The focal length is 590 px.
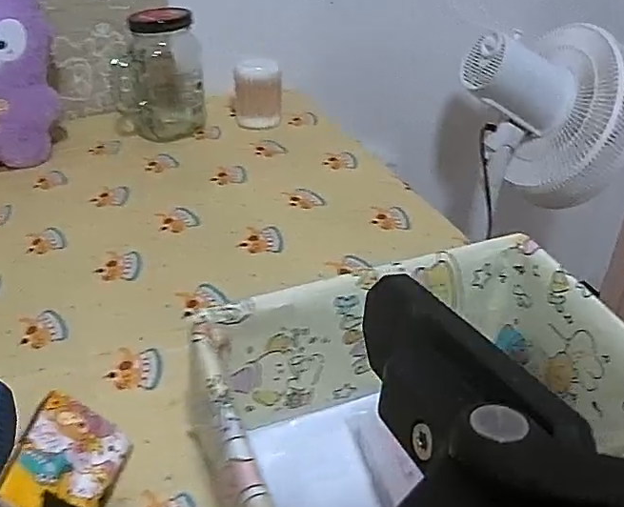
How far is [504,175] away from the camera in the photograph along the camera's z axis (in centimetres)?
85.1

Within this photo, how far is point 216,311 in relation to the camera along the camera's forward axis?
26.0 centimetres

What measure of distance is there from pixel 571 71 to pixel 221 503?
0.763 meters

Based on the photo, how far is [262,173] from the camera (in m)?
0.574

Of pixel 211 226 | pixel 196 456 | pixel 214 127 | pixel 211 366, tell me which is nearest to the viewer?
pixel 211 366

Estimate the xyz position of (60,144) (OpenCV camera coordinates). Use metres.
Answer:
(-0.289, -0.125, 0.625)

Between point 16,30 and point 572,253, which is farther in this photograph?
point 572,253

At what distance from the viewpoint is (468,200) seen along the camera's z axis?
108.1cm

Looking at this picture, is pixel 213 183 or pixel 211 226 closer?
pixel 211 226

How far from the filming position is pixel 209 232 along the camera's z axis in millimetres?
489

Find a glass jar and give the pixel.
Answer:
(164, 77)

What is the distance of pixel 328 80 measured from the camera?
0.819 meters

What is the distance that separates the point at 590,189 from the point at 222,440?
711 mm

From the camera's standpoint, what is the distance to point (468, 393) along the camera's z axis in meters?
0.081

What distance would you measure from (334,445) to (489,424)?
253 millimetres

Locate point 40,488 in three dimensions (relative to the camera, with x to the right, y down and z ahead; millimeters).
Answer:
(-124, 113, 239)

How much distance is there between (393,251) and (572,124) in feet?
1.475

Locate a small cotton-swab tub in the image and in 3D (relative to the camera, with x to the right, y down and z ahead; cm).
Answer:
(259, 94), at (-5.8, -18.1, 65.1)

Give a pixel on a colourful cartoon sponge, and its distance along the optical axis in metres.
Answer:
(69,454), 0.261 metres

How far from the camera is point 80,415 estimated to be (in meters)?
0.280
